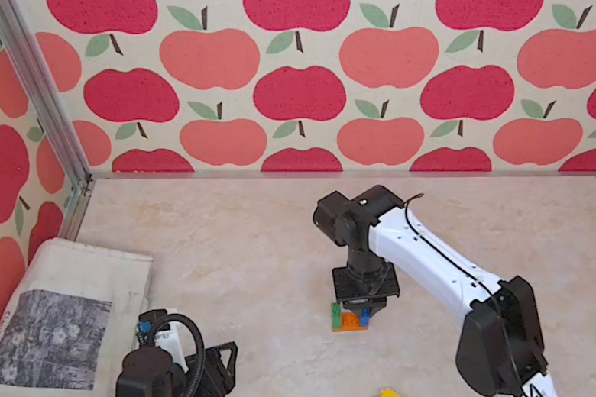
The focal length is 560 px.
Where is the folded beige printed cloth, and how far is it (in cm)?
(65, 326), 92.7 cm
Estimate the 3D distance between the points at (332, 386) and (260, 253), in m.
0.32
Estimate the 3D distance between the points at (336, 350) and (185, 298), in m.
0.30
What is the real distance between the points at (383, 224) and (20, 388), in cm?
61.2
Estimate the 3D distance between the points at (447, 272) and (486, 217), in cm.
53.6
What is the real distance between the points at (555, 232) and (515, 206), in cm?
9.6
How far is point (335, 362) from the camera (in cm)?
95.5
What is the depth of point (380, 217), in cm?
74.0
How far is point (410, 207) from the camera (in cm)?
118.1
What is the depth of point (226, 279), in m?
1.06
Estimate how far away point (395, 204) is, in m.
0.76
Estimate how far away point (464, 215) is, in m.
1.17
